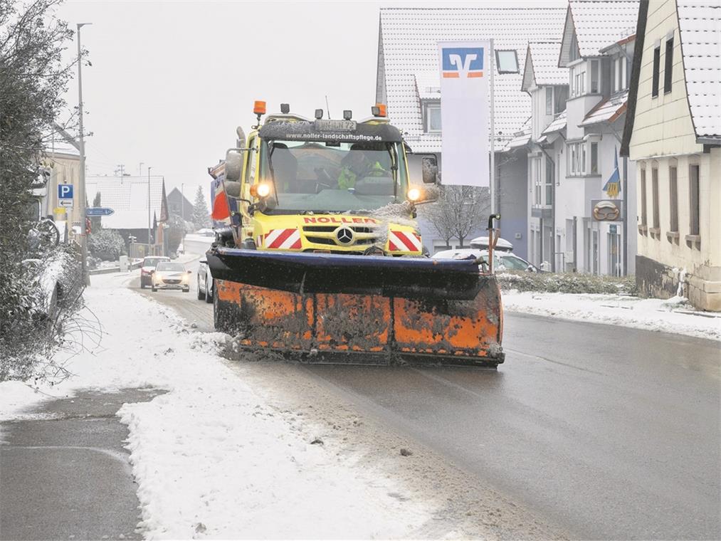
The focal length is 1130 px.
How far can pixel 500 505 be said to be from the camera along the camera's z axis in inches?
250

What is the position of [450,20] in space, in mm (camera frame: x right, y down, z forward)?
(4773, -13173, 59438)

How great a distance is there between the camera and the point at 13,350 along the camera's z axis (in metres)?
11.1

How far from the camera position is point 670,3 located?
24.8m

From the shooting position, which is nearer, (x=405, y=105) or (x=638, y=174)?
(x=638, y=174)

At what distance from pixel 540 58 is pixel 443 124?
66.8 feet

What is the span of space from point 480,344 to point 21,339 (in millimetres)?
4794

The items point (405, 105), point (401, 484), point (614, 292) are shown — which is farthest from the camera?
point (405, 105)

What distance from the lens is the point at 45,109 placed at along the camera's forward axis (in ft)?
41.2

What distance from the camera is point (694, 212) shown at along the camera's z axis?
23.2 metres

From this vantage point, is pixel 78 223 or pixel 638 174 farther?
pixel 78 223

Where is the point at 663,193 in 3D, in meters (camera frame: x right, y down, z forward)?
(7.01, -1.79, 26.03)

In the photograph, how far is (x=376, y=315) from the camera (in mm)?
12188

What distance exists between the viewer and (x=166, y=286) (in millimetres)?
44812

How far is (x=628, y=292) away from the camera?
26906 mm

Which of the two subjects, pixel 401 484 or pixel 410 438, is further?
pixel 410 438

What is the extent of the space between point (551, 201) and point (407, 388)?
120 ft

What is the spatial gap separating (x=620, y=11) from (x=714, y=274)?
75.4ft

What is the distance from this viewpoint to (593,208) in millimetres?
36250

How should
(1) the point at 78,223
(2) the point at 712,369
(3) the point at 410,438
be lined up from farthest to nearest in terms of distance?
(1) the point at 78,223 → (2) the point at 712,369 → (3) the point at 410,438

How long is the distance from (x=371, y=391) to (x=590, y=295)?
1627 centimetres

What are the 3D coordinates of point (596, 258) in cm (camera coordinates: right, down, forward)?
(831, -44, 3972)

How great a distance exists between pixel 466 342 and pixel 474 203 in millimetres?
35448
